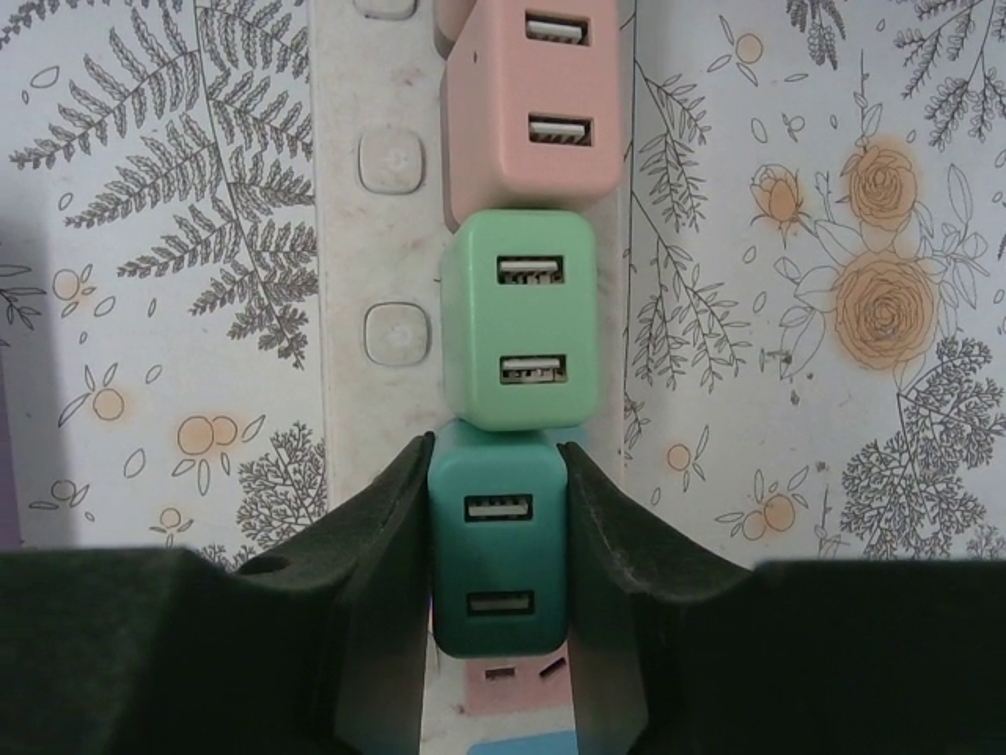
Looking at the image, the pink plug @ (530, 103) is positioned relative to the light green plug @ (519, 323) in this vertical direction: up.
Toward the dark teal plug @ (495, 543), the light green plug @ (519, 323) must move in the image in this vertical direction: down.
